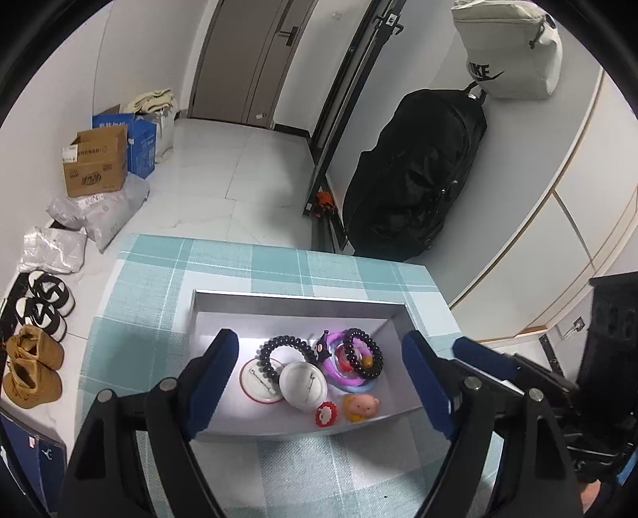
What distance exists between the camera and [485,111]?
36.5 centimetres

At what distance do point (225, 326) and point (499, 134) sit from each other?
584 millimetres

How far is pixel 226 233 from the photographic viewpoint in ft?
3.010

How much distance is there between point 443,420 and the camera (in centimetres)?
6.2

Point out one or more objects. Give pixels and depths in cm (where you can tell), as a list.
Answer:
- black coiled hair tie [285,351]
- open grey box [295,303]: 18.5 cm
- dark beaded bracelet [365,353]

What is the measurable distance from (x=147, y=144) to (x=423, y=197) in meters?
1.199

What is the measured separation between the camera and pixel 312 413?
177 millimetres

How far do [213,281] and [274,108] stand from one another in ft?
7.567

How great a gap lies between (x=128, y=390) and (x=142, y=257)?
0.148 m

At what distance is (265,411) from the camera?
0.168 meters

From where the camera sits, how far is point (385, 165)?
1.628 feet

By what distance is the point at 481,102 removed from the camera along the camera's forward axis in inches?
13.98

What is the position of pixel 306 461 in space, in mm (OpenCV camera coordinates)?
(-10, 146, 147)

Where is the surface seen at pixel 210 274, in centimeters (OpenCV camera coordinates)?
(-11.5, 0.3, 24.4)

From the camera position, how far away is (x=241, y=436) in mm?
109

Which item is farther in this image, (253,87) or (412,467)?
(253,87)

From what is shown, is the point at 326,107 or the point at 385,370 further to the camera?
the point at 326,107

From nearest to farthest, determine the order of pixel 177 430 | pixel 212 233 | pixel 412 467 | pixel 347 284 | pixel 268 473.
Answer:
pixel 177 430
pixel 268 473
pixel 412 467
pixel 347 284
pixel 212 233
